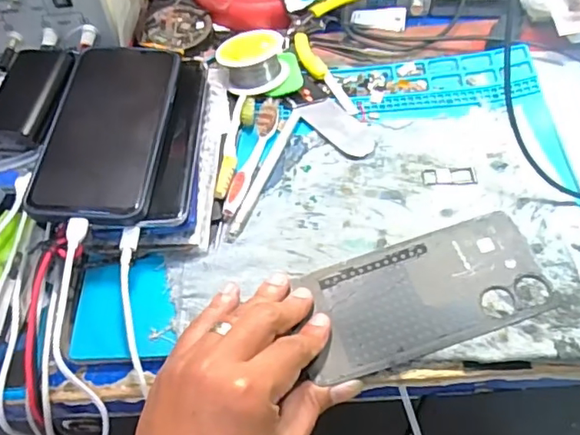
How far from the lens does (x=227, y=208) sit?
400mm

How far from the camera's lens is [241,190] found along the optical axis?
0.410m

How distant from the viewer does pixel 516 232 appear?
0.378 m

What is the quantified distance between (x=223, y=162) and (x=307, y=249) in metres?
0.094

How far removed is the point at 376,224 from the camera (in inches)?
15.56

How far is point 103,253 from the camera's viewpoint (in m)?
0.394

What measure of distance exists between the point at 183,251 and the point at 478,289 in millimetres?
199

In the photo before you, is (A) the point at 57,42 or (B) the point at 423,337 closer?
(B) the point at 423,337

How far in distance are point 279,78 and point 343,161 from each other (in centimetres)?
9.6

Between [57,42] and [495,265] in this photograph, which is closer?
[495,265]

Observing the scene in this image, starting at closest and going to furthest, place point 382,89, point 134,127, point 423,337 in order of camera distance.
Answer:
point 423,337 → point 134,127 → point 382,89

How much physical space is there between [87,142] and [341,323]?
21.7 cm

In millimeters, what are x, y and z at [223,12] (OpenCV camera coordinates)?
(-62, -193, 526)

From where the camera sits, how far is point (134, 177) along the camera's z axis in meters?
0.377

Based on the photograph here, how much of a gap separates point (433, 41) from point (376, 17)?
5.9 centimetres

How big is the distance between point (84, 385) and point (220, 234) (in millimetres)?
131

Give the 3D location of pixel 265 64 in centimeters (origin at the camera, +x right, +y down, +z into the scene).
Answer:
(-2.0, -12.6, 45.9)

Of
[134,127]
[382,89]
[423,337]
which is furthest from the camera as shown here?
[382,89]

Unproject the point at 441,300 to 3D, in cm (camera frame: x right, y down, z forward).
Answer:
(9.7, 5.3, 35.8)

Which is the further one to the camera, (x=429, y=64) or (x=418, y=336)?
(x=429, y=64)

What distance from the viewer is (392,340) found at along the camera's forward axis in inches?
13.66

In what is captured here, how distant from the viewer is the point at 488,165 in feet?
1.367

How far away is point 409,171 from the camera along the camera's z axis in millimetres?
420
